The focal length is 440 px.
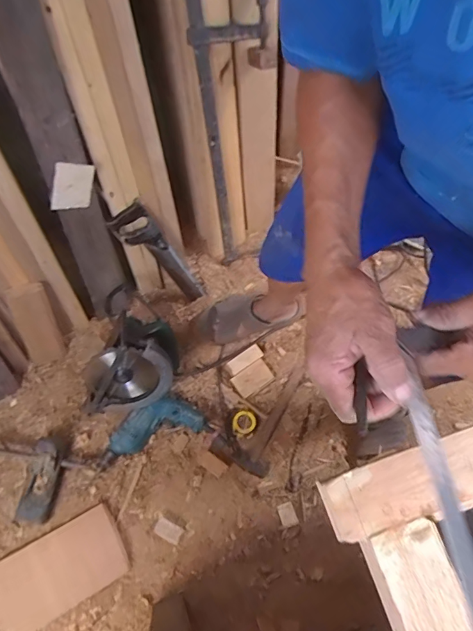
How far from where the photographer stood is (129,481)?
1.008 m

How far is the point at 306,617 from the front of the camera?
90.9 cm

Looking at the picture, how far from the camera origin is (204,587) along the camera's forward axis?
928 mm

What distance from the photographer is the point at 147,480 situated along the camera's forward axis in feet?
3.319

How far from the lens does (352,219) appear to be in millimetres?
385

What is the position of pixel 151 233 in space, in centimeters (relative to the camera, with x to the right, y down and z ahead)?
(-19.9, -19.2, 102.8)

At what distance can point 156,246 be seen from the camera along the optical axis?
3.443 ft

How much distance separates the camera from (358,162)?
394 mm

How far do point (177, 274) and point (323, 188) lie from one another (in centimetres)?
77.2

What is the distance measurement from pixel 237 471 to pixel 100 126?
0.802 meters

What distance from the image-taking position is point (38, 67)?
0.750 metres

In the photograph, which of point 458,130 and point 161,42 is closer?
point 458,130

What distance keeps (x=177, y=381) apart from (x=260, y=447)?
25.9cm

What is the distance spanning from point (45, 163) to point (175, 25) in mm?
416

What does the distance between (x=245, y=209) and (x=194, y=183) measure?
0.180m

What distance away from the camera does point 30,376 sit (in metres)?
1.057

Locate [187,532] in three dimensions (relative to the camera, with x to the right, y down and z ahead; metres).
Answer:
(-0.109, 0.480, 0.976)

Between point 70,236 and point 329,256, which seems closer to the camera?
point 329,256

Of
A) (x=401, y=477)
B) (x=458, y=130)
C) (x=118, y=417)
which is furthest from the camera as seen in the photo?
(x=118, y=417)

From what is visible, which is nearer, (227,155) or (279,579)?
(279,579)

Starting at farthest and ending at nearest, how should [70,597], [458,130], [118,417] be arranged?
[118,417] → [70,597] → [458,130]

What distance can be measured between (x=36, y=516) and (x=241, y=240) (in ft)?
2.754

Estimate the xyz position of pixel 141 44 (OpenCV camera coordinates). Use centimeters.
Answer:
(-19.5, -55.7, 90.3)
